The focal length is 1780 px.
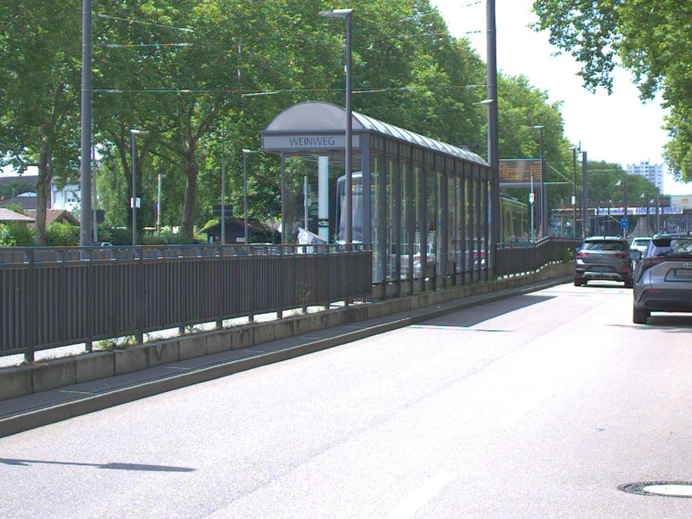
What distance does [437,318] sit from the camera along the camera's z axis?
30238 millimetres

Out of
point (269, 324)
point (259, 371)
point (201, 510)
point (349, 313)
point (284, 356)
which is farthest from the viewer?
point (349, 313)

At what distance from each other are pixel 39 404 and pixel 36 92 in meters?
55.1

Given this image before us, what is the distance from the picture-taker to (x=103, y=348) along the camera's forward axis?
1607 cm

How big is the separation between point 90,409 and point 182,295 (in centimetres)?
458

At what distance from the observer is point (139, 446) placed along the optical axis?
1248 centimetres

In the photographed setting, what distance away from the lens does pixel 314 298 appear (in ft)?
79.1

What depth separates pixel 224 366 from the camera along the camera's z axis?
1827cm

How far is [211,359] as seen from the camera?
18.8 metres

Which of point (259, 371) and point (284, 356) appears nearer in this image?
point (259, 371)

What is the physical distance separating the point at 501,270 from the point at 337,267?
18.9 m

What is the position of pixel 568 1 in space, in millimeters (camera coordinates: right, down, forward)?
(8108, -9330, 64560)

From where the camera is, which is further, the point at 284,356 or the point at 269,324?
the point at 269,324

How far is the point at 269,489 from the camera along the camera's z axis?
10.6 metres

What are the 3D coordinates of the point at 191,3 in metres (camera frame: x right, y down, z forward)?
(-6.79, -11.20, 78.24)

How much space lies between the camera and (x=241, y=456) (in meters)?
12.0

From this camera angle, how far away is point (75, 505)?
9857mm

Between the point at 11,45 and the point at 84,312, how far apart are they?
1941 inches

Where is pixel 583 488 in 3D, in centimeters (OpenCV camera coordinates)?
(145, 139, 1087)

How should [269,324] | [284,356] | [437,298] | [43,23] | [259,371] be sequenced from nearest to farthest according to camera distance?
[259,371] < [284,356] < [269,324] < [437,298] < [43,23]

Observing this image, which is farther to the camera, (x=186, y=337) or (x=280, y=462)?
(x=186, y=337)

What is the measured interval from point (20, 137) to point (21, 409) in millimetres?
63958

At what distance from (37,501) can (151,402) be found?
547 centimetres
